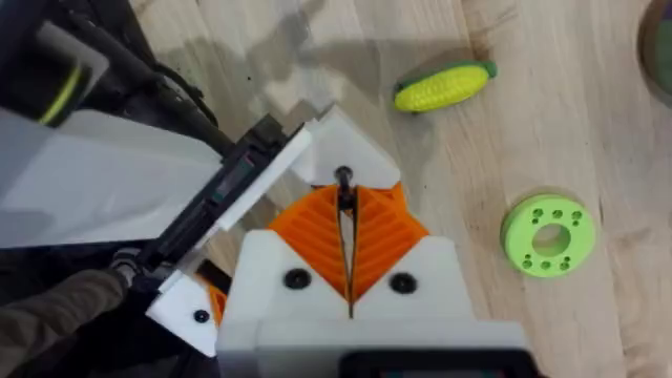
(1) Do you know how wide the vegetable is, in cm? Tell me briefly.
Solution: About 3 cm across.
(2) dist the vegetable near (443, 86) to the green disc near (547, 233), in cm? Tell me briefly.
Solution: 20 cm or so.
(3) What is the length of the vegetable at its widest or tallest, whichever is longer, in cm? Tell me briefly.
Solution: close to 9 cm
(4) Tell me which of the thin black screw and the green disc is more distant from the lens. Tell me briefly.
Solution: The green disc, it's more distant.
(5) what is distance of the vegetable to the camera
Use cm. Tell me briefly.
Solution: Roughly 34 cm.
